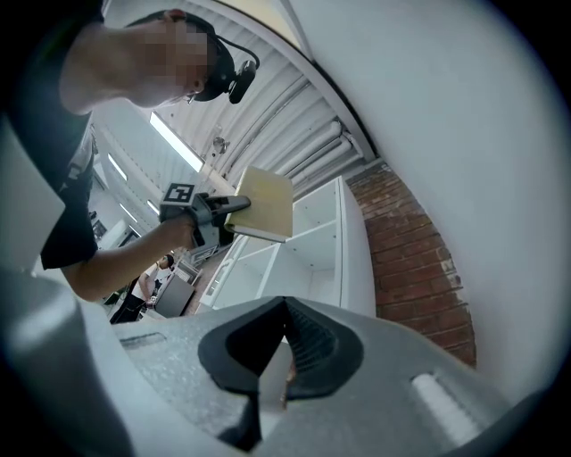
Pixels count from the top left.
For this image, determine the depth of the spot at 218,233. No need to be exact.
I'd estimate 0.25 metres.

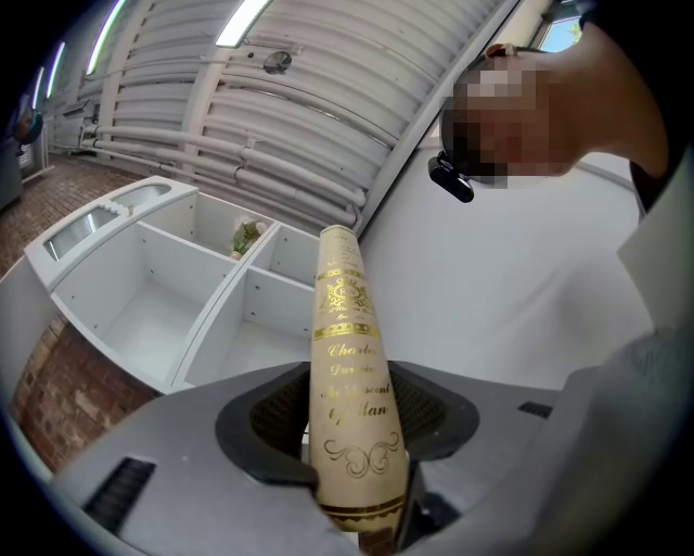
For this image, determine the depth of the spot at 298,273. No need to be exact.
I'd estimate 0.76 metres.

